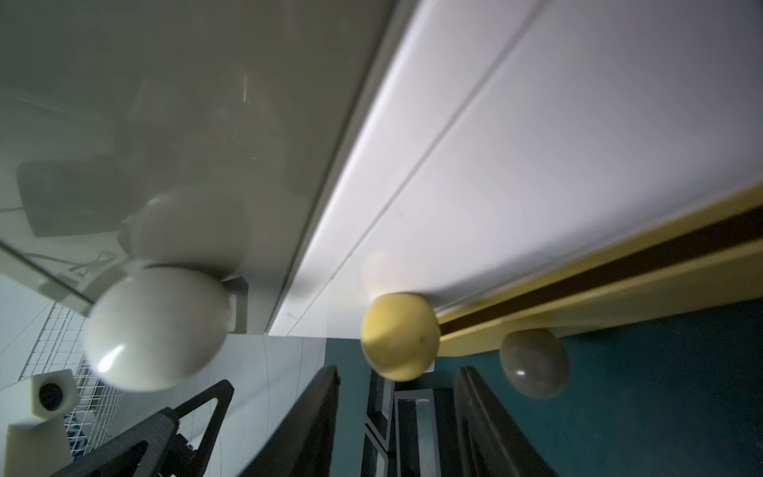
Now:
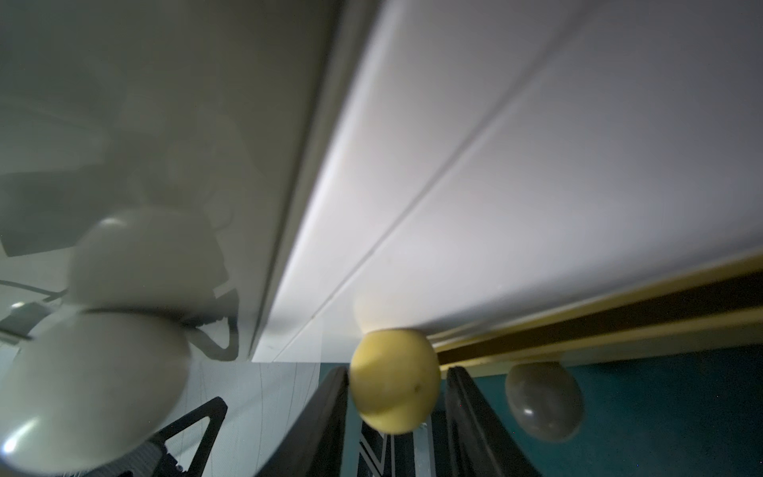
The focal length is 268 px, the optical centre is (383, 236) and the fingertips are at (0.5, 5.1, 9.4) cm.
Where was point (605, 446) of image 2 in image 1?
[592, 406]
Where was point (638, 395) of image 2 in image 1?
[621, 359]
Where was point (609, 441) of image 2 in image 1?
[595, 402]
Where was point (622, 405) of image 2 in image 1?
[607, 368]
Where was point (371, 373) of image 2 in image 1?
[381, 326]
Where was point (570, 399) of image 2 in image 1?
[557, 360]
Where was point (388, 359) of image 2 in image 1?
[396, 316]
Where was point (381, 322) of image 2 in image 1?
[389, 286]
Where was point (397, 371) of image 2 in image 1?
[403, 326]
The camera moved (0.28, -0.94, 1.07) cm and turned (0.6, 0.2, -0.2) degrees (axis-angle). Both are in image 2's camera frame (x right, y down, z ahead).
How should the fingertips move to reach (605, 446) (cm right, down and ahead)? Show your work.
In image 1: (592, 406)
Lens distortion: small
With the camera's turn undone = (592, 406) rotated by (-0.6, -0.2, 0.2) degrees = (591, 410)
Disparity in y = 410 - 446 = -36 px
Pixels from centre = 410 - 236 = 174 px
Depth = (focal length * move down - pixels from centre * move ahead) / disparity = (268 * (-0.94) - 174 * 1.07) / (-36) = (-251.92 - 186.18) / (-36) = -438.1 / (-36) = 12.2 cm
Right of the camera ≈ 10.2 cm
Down from the camera ≈ 9.0 cm
Offset = (right, down, depth) - fingertips = (10.2, 9.0, 12.2) - (0.5, 5.1, 9.4) = (9.7, 3.9, 2.8) cm
Would the fingertips close on that exact spot? no
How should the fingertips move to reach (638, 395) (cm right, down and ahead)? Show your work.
In image 1: (621, 359)
Lens distortion: small
With the camera's turn undone = (621, 359) rotated by (-0.6, -0.2, 0.2) degrees = (620, 363)
Disparity in y = 363 - 395 = -32 px
Pixels from centre = 363 - 236 = 127 px
Depth = (focal length * move down - pixels from centre * move ahead) / disparity = (268 * (-0.94) - 127 * 1.07) / (-32) = (-251.92 - 135.89) / (-32) = -387.81 / (-32) = 12.1 cm
Right of the camera ≈ 11.6 cm
Down from the camera ≈ 6.8 cm
Offset = (right, down, depth) - fingertips = (11.6, 6.8, 12.1) - (0.5, 5.1, 9.4) = (11.1, 1.7, 2.7) cm
Would the fingertips close on that exact spot? no
